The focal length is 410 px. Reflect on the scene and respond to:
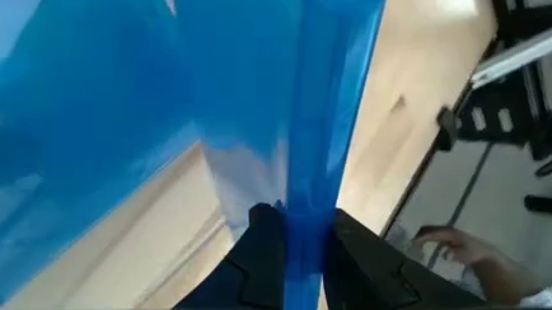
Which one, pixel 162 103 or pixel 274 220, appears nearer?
pixel 274 220

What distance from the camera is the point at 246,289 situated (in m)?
0.06

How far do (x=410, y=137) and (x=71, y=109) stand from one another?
37.2 centimetres

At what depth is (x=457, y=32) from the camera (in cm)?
52.9

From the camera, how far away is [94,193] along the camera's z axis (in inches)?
9.04

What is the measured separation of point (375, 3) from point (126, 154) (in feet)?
0.66

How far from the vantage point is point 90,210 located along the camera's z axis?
23.0 cm

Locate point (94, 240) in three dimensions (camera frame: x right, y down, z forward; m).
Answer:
(-0.112, 0.053, 0.250)

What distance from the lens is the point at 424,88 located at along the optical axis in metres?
0.49

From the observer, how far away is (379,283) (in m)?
0.07

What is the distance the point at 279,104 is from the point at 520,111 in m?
0.71

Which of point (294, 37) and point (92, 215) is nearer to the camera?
point (294, 37)

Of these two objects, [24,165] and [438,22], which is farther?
[438,22]

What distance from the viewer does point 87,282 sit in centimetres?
25.0

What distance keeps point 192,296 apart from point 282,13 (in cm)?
5.1

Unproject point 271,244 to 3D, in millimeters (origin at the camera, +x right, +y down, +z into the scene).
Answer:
(-1, 18, 82)

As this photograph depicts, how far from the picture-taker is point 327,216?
0.291ft

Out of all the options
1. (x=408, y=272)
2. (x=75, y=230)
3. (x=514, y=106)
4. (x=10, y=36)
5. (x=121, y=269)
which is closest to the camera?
(x=408, y=272)

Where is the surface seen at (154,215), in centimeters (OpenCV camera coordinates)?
(-8.2, 4.1, 27.5)

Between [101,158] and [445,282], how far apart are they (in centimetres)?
20.4

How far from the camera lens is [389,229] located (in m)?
0.47

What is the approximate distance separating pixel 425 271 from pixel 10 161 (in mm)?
204

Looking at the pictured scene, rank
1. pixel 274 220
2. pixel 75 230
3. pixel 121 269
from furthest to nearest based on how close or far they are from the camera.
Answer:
pixel 121 269 > pixel 75 230 > pixel 274 220
